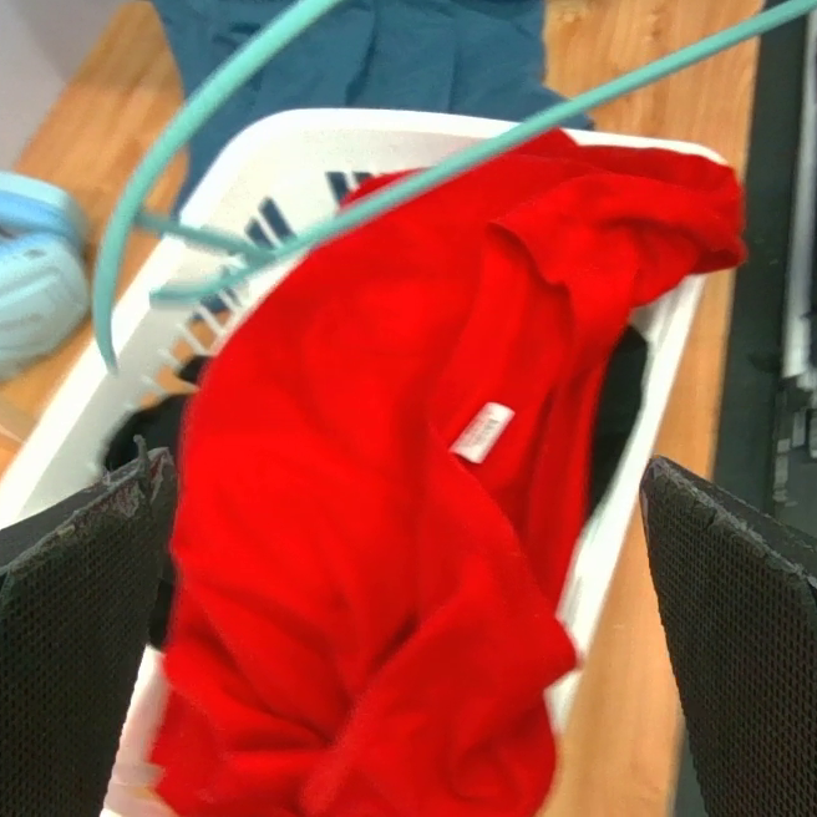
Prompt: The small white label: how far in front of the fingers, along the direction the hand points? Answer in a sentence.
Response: The small white label is 11.1 cm ahead.

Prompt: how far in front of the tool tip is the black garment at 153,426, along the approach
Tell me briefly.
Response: 17.8 cm or so.

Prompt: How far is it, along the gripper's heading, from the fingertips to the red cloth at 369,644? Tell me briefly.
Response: Roughly 3.5 cm ahead of the tips.

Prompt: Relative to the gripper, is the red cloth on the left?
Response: Yep.

